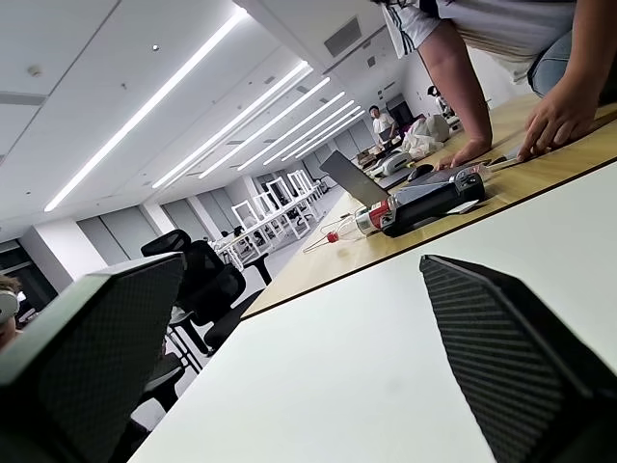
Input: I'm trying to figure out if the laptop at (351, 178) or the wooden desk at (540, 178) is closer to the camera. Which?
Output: The wooden desk
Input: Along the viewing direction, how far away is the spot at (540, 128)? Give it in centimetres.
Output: About 56.5 centimetres
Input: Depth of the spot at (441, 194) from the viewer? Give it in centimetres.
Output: About 58.9 centimetres
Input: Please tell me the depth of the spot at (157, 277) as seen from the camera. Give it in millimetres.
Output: About 78 millimetres
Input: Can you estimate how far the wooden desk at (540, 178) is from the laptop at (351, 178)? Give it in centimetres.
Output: About 42.9 centimetres
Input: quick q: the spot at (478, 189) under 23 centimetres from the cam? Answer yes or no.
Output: No
